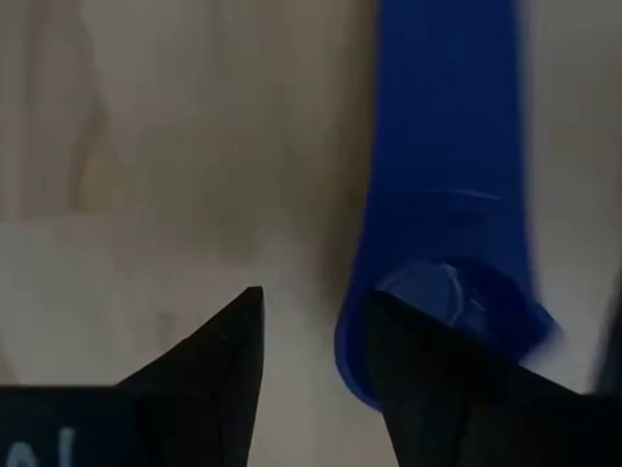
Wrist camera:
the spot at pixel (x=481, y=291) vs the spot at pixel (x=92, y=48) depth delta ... 32 millimetres.
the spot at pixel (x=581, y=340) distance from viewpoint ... 158 millimetres.
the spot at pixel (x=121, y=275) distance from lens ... 120 millimetres.
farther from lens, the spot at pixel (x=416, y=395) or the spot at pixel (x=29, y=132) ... The spot at pixel (x=29, y=132).
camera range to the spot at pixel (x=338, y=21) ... 104 millimetres.
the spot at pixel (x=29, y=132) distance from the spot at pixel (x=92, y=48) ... 27 millimetres.
